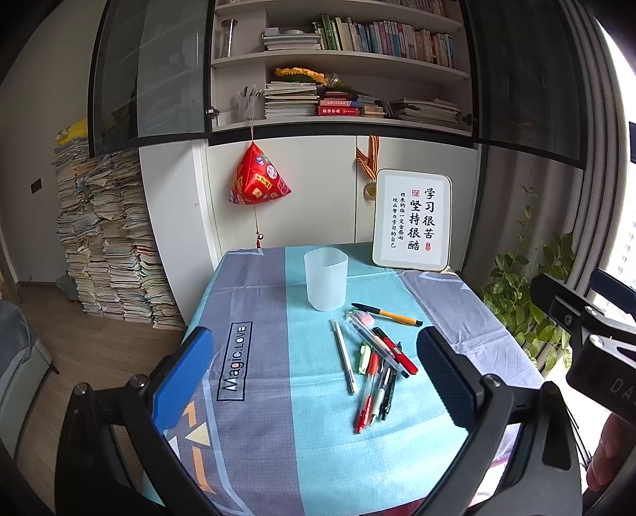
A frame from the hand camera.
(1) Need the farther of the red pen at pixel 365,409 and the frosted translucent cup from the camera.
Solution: the frosted translucent cup
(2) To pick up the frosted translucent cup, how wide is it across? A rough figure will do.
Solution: 70 mm
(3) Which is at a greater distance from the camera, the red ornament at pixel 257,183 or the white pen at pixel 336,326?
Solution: the red ornament
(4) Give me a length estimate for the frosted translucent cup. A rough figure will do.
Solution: 116 mm
